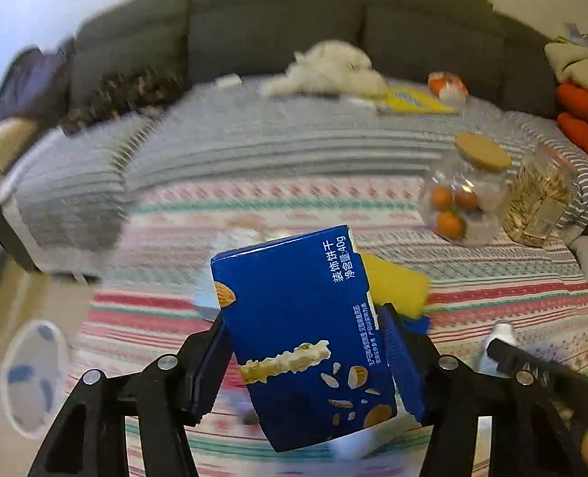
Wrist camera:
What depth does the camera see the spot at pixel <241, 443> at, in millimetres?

184

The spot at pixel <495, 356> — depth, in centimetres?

15.3

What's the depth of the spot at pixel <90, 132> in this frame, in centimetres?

52.5

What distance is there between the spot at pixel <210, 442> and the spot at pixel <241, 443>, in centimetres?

2.8

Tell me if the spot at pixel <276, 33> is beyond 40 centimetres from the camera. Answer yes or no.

yes

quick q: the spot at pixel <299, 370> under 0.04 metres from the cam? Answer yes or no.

no

